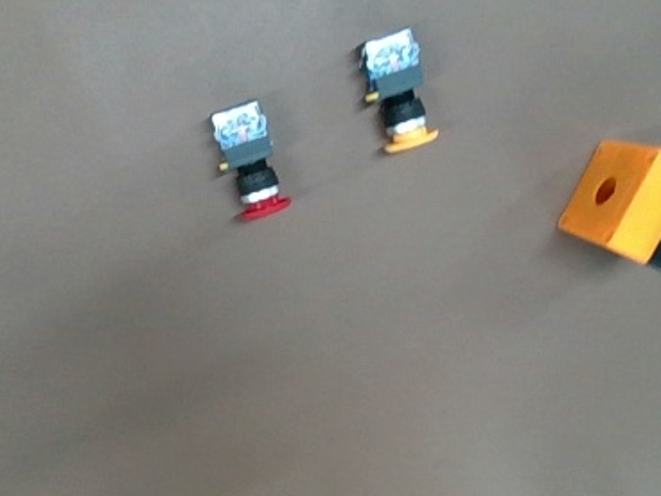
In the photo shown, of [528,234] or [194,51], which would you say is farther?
[528,234]

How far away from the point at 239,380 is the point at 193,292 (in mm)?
81

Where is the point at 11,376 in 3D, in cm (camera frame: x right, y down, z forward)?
(-24.5, 9.8, 50.9)

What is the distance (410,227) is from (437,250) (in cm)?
2.9

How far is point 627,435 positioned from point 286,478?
30.2cm

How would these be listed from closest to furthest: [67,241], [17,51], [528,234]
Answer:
[17,51]
[67,241]
[528,234]

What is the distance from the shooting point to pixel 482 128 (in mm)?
531

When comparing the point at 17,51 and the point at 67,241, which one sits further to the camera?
the point at 67,241

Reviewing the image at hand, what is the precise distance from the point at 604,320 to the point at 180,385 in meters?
0.35

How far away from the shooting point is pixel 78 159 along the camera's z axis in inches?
19.07

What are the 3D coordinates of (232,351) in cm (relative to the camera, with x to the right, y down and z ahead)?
(-7.7, 8.1, 53.5)

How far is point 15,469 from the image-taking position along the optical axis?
1.722 ft

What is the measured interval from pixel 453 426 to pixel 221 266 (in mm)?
239

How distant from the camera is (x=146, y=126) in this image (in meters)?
0.49

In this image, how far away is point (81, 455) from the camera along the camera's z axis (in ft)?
1.75

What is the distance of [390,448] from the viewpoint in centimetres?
57.9

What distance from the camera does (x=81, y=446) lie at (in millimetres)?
531

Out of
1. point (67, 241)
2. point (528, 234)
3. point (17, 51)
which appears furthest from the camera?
point (528, 234)

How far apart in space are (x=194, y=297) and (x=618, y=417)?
379mm

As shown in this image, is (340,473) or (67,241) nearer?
(67,241)

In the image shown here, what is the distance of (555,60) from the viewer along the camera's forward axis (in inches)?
20.82

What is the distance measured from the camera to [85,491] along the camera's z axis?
53.9cm

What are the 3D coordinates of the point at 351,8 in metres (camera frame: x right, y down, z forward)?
(0.013, -0.164, 0.495)
